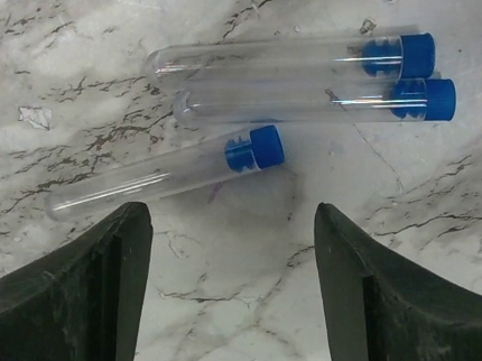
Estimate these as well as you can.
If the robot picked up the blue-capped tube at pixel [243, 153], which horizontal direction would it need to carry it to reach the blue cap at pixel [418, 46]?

right

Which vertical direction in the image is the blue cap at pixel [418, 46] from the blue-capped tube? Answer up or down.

up

